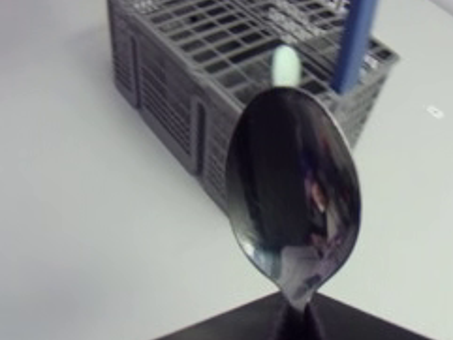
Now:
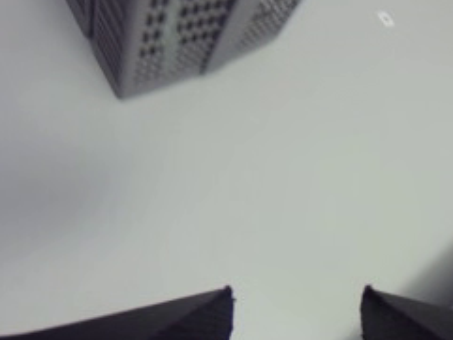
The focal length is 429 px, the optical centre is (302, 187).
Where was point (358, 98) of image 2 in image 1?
[431, 187]
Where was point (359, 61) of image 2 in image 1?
[425, 154]
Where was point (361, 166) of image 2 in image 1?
[448, 244]
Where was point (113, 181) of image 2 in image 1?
[246, 294]
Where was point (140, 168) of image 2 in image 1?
[266, 280]
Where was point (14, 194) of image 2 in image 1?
[157, 316]
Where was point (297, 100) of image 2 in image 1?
[383, 200]
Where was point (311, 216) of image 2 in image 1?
[417, 295]
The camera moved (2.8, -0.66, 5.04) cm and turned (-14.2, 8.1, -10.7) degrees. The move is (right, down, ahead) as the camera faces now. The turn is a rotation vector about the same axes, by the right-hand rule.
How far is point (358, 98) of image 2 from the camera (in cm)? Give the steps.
Same point in image 1: (431, 187)
Lens distortion: too large to triangulate
Estimated depth ≈ 36.0 cm
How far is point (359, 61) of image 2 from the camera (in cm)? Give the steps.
Same point in image 1: (425, 154)
Lens distortion: too large to triangulate
Estimated depth ≈ 37.6 cm
